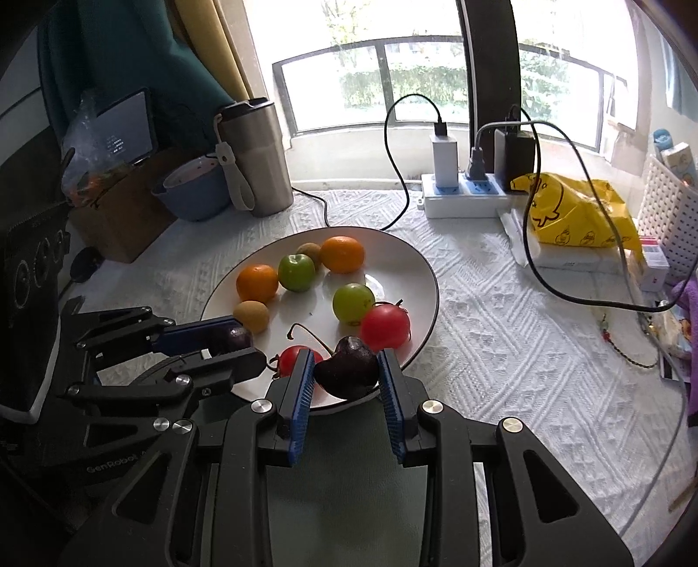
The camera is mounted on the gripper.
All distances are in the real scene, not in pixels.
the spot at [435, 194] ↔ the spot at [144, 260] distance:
44.1 centimeters
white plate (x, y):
[419, 266]
